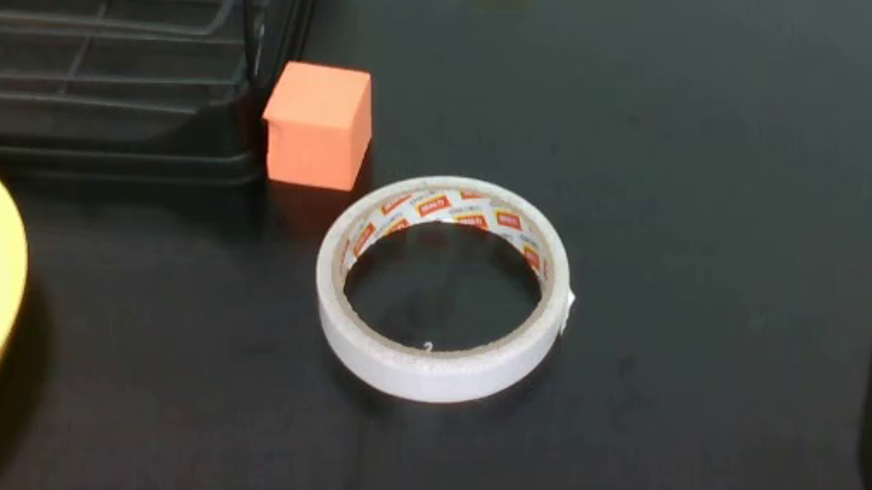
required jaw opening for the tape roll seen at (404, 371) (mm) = 94
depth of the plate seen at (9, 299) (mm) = 355
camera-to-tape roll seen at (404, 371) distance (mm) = 363
